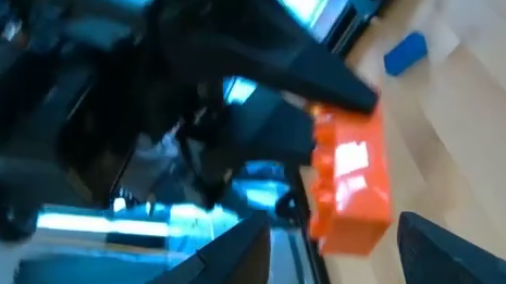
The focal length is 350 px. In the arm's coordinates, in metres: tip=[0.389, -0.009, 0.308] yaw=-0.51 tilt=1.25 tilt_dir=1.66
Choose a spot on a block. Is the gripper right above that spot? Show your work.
Block: pixel (352, 184)
Going straight down, the gripper lands at: (359, 232)
Gap right in the image ≈ 0.002 m
Gap up in the image ≈ 0.016 m
Image right, in the arm's axes = (cos(yaw), sin(yaw)) = (cos(-0.51), sin(-0.51)) = (0.873, -0.488)
Image up, in the arm's axes = (-sin(yaw), cos(yaw)) = (0.488, 0.873)
Move = gap right × image right + gap up × image up = 0.002 × (0.873, -0.488) + 0.016 × (0.488, 0.873) = (0.010, 0.013) m
Target = tip + move = (0.389, -0.009) + (0.010, 0.013) = (0.399, 0.004) m
Distance to move = √(0.010² + 0.013²) = 0.016 m
Lined up (within 0.02 m)? 0.016 < 0.02, so yes
